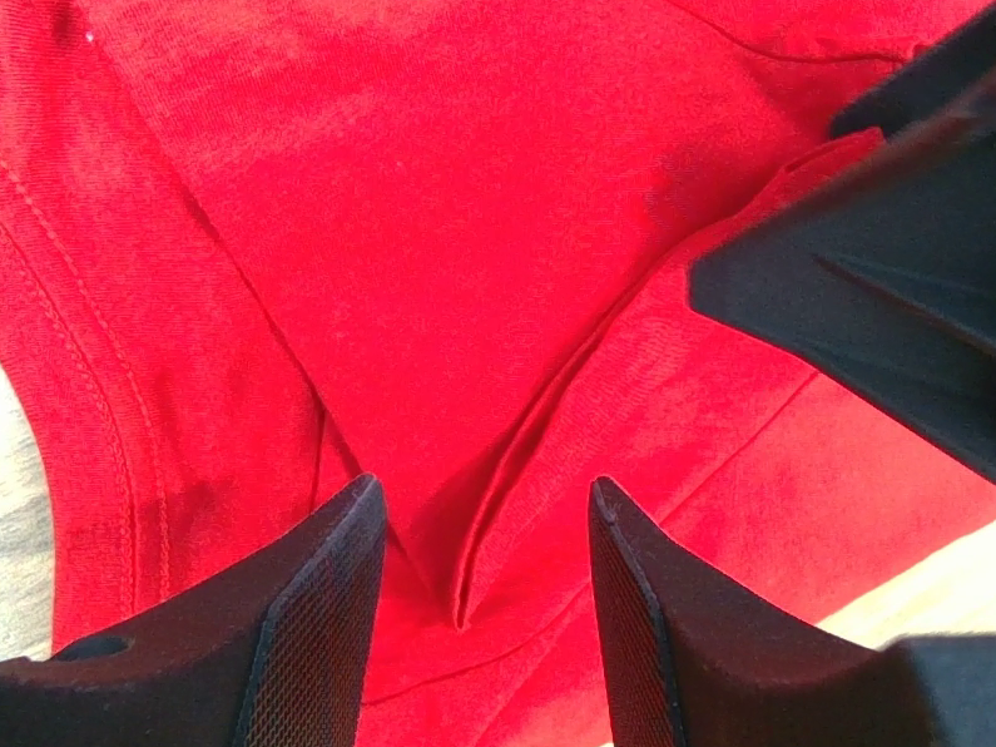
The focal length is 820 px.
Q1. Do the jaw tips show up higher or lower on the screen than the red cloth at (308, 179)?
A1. lower

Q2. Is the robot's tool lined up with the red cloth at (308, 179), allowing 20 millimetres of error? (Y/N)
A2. N

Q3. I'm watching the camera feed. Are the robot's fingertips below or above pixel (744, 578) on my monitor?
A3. above

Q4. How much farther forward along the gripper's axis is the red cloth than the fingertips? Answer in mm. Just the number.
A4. 63

